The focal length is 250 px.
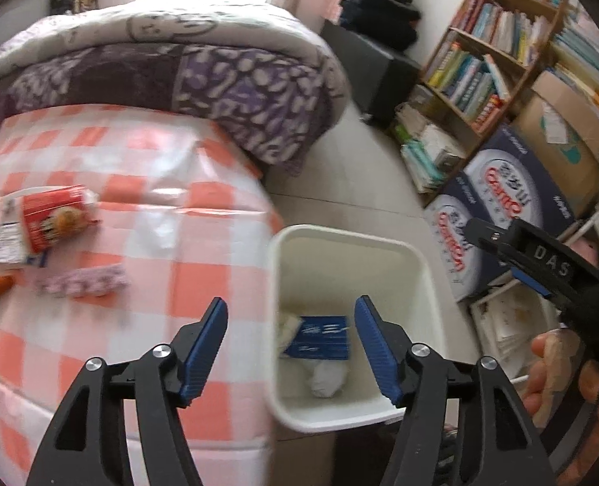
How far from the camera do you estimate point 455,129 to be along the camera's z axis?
2.996ft

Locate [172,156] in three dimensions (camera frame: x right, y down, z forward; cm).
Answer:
(-17.3, -11.8, 29.6)

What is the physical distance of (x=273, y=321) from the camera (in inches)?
8.83

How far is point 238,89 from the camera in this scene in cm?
37.8

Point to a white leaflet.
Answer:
(7, 240)

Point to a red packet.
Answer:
[55, 217]

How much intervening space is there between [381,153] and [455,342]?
812 millimetres

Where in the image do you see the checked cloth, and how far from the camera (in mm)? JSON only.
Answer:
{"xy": [142, 198], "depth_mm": 248}

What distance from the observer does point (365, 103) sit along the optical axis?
1.06 m

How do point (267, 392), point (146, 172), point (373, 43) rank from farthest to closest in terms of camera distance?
point (373, 43)
point (146, 172)
point (267, 392)

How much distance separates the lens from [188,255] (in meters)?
0.23

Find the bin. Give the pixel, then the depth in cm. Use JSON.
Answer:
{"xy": [418, 264], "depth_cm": 33.3}

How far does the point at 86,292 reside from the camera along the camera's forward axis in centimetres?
17.5

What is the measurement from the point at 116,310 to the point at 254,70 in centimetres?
43.3

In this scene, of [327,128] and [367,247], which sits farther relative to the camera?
[327,128]

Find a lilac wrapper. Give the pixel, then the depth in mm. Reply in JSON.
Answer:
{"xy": [83, 281], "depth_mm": 172}

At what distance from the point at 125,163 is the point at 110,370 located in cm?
30.2

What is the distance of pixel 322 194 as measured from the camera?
73.9 centimetres

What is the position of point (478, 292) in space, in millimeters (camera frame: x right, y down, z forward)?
(591, 164, 655)

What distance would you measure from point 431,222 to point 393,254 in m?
0.60

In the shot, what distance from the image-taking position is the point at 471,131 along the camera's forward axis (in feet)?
2.68

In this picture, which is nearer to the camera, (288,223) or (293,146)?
(293,146)
